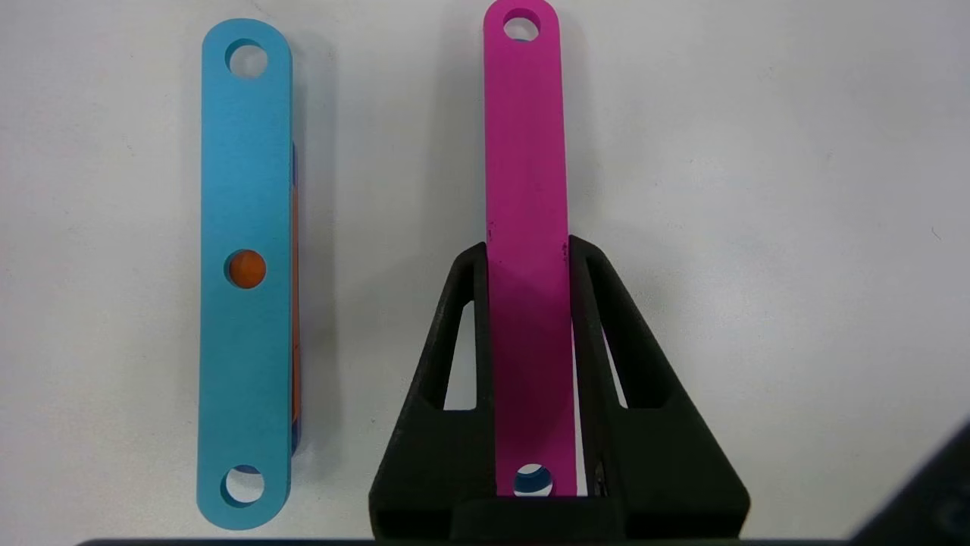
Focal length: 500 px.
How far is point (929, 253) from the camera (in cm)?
15.5
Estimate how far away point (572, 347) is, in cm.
12.3
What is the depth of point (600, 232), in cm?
14.0
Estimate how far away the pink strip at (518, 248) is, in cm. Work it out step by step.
Actual size: about 2.1 cm
Opposite edges: (486, 250), (569, 245)
Size in pixels = sqrt((569 - 486)^2 + (250 - 245)^2) = 83 px
Distance from the camera = focal length * actual size / size in pixels = 500 * 2.1 / 83 = 12.7 cm
